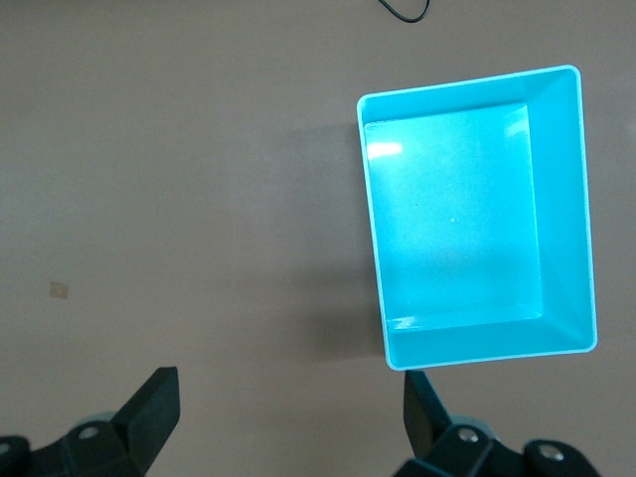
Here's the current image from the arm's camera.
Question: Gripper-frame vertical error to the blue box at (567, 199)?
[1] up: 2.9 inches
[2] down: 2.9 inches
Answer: [1]

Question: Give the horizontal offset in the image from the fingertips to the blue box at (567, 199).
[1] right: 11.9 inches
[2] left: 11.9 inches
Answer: [1]

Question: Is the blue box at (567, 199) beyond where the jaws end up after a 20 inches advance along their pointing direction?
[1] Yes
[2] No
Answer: [2]

